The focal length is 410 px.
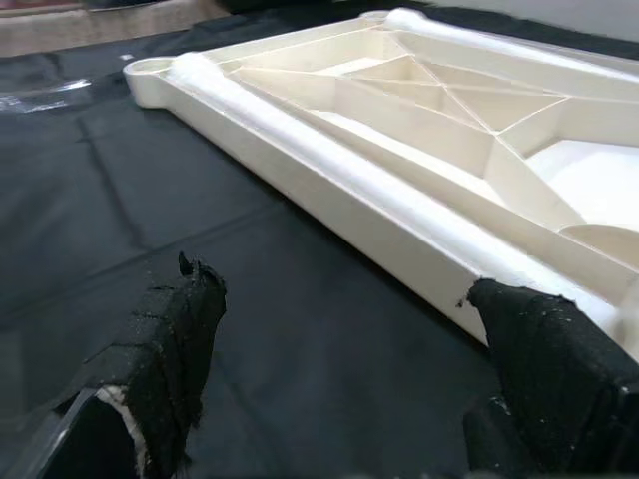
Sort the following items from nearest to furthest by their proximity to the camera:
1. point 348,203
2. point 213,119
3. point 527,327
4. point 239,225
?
point 527,327 → point 348,203 → point 239,225 → point 213,119

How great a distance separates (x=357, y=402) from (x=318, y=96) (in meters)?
0.270

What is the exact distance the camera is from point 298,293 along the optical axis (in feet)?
0.687

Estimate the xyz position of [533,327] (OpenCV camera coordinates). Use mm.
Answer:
(40, 17, 77)

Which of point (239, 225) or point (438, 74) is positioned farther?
point (438, 74)

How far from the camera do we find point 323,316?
198 millimetres

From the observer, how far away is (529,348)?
0.078 m

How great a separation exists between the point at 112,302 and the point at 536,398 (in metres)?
0.201

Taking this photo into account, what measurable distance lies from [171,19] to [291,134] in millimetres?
579

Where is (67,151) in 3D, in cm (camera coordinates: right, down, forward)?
(-21.1, -7.3, 33.3)

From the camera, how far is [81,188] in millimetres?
290

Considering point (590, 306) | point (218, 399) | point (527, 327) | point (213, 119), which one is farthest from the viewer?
point (213, 119)

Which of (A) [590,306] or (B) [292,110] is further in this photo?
(B) [292,110]

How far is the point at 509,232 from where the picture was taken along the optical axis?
0.583 ft

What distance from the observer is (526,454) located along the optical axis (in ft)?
0.251

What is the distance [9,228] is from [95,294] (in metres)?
0.099

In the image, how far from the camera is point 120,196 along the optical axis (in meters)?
0.281

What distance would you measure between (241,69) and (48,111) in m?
0.200

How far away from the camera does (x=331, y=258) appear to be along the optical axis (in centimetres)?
22.7

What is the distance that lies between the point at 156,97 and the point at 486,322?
1.215 feet

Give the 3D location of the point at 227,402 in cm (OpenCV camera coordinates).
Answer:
(-3.9, 6.7, 16.7)

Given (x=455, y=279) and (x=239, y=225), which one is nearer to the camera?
(x=455, y=279)

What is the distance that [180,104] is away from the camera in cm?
34.5
